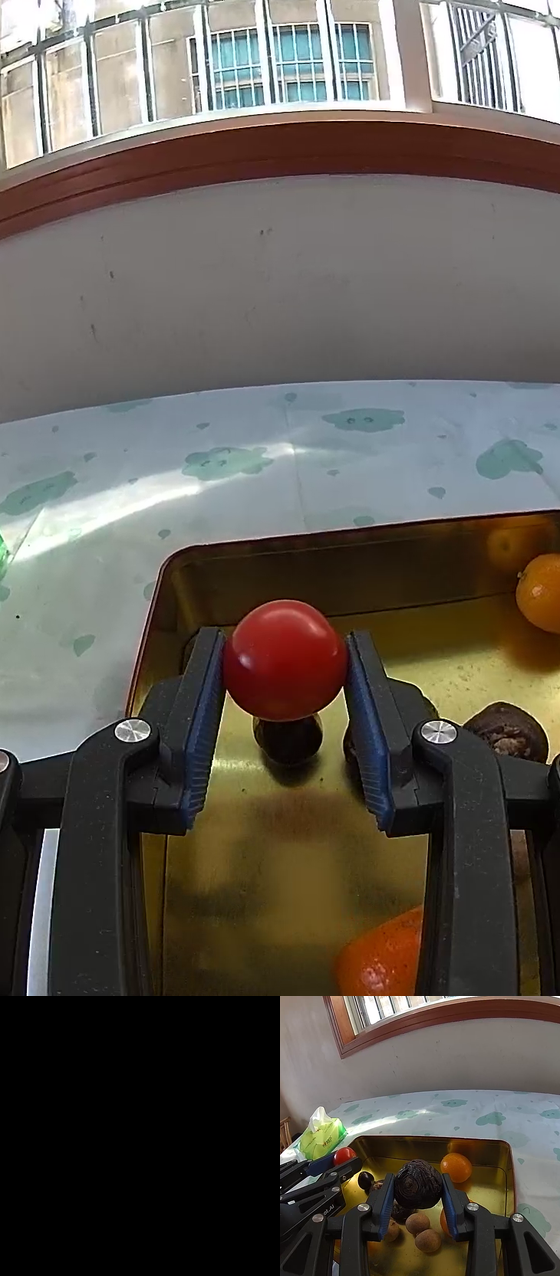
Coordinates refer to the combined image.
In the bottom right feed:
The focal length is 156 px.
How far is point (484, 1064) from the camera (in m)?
0.446
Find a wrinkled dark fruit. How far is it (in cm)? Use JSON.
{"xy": [418, 1186], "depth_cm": 10.2}
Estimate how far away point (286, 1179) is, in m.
0.122
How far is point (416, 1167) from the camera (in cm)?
11.0
